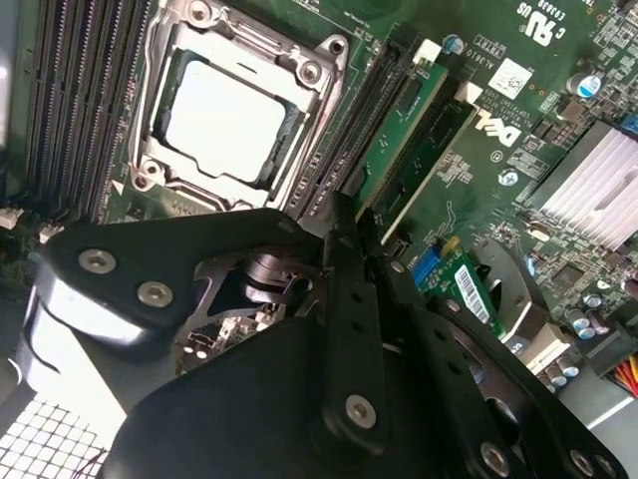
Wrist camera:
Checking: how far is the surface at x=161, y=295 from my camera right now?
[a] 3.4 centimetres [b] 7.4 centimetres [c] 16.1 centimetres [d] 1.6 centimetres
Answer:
[b] 7.4 centimetres
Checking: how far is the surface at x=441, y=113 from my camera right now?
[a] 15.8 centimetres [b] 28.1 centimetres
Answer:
[a] 15.8 centimetres
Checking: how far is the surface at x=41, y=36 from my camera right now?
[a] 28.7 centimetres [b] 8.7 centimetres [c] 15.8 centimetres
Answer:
[c] 15.8 centimetres
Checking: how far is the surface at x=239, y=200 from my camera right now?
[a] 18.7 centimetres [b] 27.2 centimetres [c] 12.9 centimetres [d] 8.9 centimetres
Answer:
[a] 18.7 centimetres
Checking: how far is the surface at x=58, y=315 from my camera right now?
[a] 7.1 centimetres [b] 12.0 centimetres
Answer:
[a] 7.1 centimetres
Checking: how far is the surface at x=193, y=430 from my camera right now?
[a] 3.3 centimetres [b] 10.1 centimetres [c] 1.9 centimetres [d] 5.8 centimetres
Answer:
[d] 5.8 centimetres
